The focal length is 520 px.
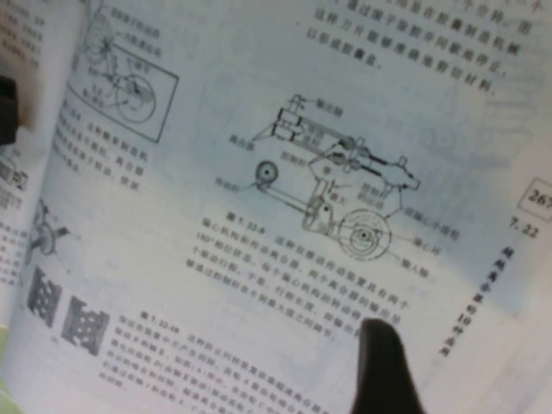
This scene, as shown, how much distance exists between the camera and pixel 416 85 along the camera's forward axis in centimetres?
14.6

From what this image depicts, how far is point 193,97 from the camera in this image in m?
0.161

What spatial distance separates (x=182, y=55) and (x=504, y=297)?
0.388 ft

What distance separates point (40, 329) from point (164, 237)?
74 millimetres

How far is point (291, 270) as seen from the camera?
6.51 inches

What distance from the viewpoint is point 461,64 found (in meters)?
0.142

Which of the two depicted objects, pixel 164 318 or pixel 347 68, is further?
pixel 164 318

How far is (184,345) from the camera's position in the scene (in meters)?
0.183

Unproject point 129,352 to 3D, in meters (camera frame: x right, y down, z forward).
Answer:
(-0.052, 0.049, 0.192)

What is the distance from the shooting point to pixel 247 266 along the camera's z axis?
6.65 inches

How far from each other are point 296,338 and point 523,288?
0.069m

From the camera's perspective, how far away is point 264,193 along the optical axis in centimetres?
16.2

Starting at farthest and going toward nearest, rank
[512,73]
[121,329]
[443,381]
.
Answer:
[121,329]
[443,381]
[512,73]

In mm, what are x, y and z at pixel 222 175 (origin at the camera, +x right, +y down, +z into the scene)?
(-16, -14, 164)

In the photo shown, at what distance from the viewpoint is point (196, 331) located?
181mm

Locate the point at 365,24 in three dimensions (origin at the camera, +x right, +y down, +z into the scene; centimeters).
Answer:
(2.5, -5.4, 14.6)

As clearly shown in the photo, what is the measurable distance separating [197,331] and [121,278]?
0.033m

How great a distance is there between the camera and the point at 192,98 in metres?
0.161

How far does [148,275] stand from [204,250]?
0.024 m

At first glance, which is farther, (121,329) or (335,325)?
(121,329)

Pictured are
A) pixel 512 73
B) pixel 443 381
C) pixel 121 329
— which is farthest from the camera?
pixel 121 329
